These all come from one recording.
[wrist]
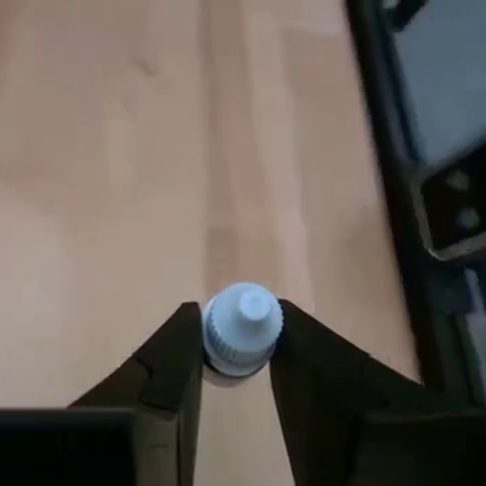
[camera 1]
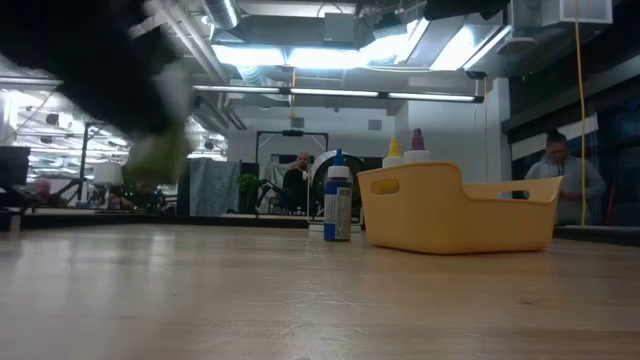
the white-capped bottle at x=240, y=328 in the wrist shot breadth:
16 mm.
